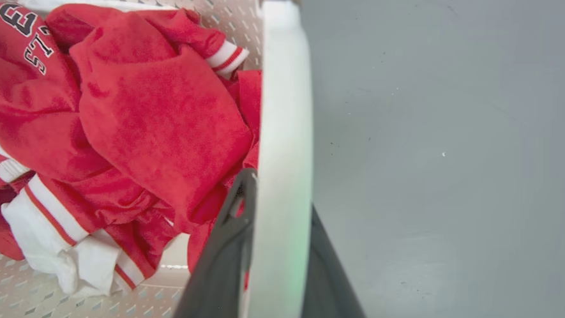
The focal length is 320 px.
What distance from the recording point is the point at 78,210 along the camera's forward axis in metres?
0.180

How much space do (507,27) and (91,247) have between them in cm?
35.3

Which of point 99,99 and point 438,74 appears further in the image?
point 438,74

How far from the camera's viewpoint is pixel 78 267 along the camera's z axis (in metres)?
0.194

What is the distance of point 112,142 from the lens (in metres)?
0.150

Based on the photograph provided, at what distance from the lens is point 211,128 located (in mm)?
166

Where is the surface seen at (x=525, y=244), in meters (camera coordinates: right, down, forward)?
(0.212, 0.075, 0.283)

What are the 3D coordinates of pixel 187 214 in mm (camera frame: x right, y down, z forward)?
(-51, 30, 166)

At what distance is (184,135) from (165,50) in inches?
1.88

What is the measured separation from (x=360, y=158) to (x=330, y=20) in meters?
0.124

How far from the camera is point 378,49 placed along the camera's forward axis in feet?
0.906

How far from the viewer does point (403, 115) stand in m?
0.281

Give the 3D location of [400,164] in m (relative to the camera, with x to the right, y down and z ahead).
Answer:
(0.104, 0.005, 0.287)

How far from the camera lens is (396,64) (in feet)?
0.907

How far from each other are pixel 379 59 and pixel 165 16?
7.16 inches

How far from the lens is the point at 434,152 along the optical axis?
0.927 ft

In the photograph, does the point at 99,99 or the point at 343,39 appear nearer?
the point at 99,99

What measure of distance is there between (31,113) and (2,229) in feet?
0.321

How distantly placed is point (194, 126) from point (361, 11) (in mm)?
192

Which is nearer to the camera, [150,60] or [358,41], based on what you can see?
[150,60]

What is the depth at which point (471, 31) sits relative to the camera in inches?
10.48
